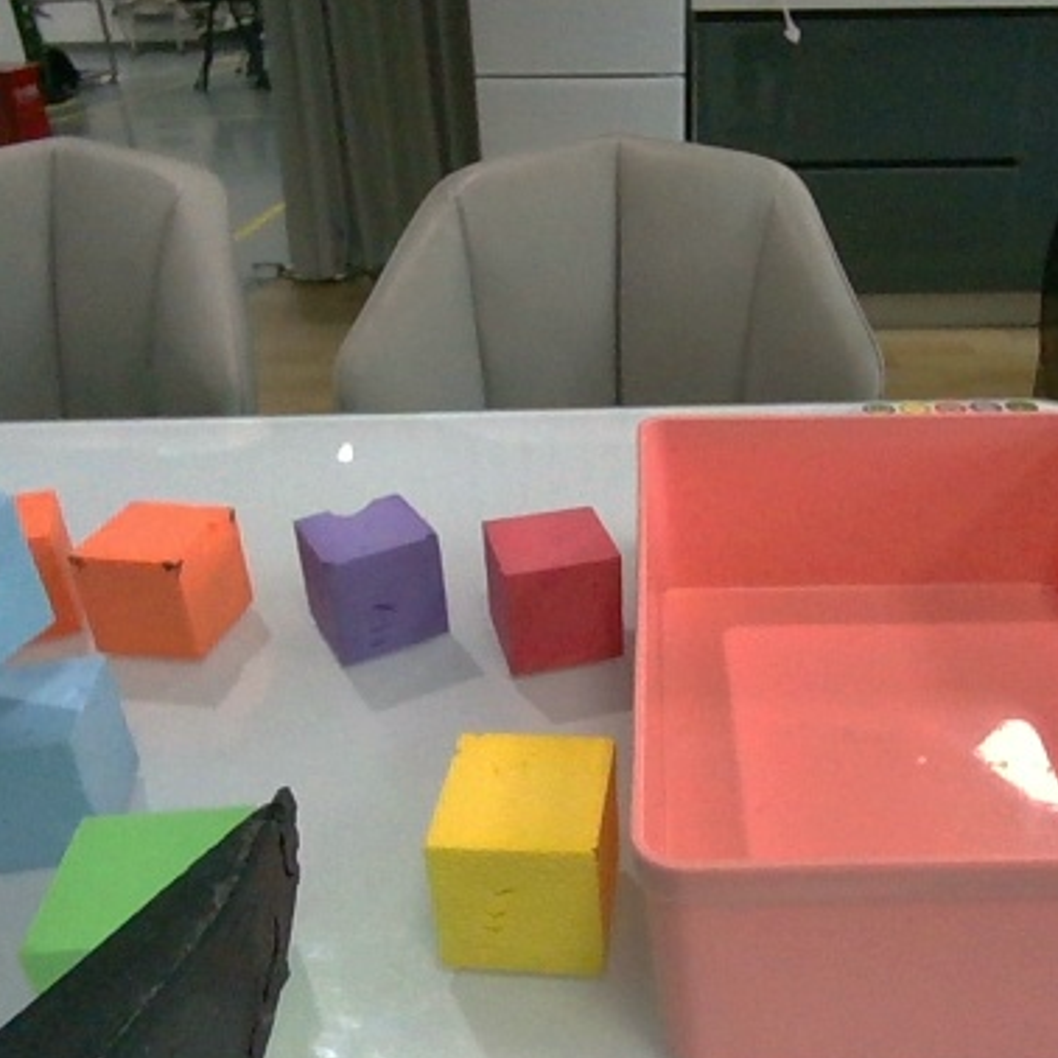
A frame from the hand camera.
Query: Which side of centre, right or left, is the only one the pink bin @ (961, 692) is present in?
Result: Right
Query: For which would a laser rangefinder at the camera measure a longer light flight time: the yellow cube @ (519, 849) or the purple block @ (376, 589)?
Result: The purple block
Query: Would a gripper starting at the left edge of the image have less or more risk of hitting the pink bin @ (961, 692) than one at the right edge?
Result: Less
